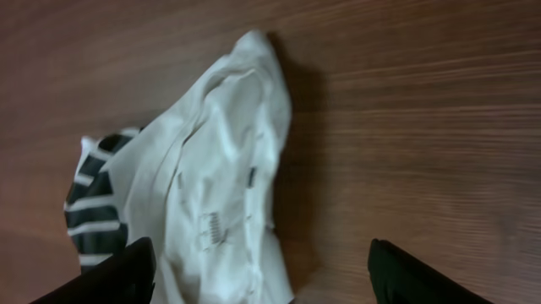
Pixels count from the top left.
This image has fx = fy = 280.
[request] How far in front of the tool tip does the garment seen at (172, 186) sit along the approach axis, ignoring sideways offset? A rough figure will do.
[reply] approx. 11cm
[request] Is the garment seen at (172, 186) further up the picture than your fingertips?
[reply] yes
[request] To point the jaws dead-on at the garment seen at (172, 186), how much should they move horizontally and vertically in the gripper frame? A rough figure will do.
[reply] left by 8cm; down by 4cm
